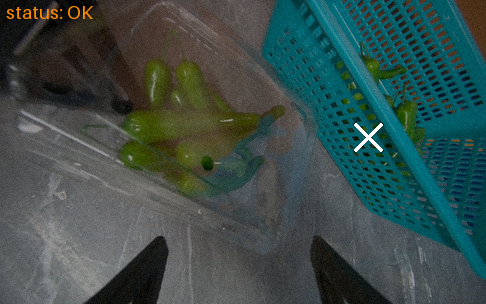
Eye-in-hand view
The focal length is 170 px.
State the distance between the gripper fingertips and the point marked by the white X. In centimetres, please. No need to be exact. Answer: 17 centimetres
